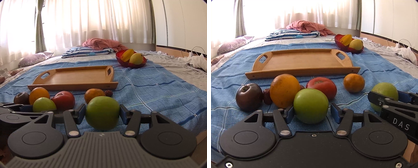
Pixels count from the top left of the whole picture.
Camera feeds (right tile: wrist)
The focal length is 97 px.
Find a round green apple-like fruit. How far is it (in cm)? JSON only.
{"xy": [310, 105], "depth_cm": 13.4}
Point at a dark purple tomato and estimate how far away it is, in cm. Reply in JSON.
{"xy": [249, 97], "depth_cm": 15.1}
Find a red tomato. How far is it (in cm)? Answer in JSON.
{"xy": [322, 86], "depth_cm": 18.9}
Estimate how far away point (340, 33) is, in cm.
167.5
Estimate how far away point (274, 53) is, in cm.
46.4
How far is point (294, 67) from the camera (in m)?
0.330
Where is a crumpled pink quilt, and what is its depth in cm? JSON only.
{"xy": [309, 26], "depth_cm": 108.6}
